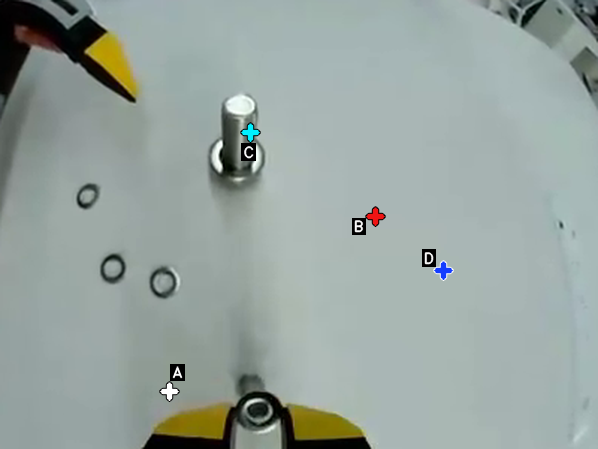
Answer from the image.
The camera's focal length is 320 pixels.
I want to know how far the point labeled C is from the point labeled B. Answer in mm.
110
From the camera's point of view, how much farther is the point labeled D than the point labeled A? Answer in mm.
66
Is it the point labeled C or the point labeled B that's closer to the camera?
point labeled C
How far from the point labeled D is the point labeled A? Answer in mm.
210
